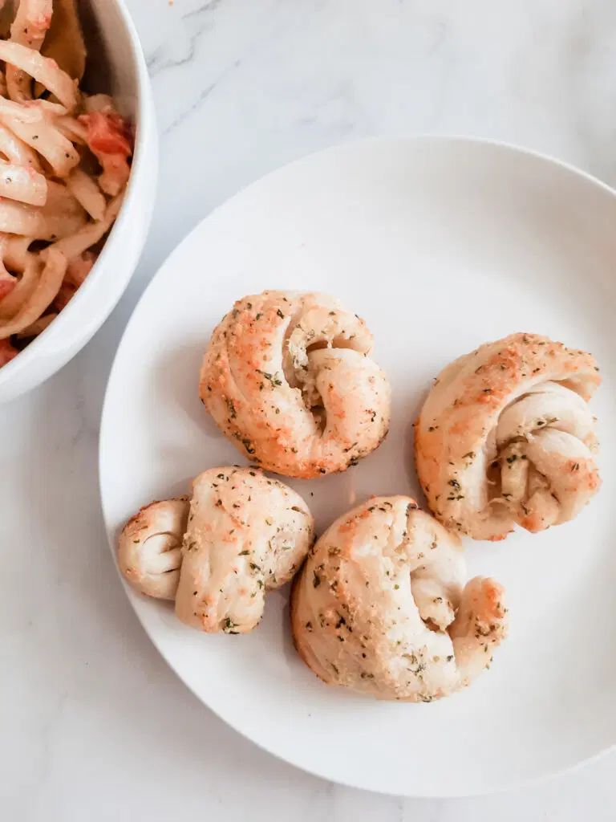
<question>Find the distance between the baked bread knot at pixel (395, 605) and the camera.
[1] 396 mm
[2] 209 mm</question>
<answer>1</answer>
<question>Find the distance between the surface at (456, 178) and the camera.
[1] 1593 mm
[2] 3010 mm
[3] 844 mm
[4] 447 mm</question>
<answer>4</answer>
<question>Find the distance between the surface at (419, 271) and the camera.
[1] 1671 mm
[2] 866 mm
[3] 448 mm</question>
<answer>3</answer>
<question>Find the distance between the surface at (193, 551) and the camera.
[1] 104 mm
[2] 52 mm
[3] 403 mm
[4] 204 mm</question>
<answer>3</answer>
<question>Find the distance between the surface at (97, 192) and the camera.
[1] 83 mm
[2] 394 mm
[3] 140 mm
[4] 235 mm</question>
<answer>2</answer>
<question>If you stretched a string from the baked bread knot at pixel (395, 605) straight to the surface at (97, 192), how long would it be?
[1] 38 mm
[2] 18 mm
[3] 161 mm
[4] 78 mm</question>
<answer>3</answer>
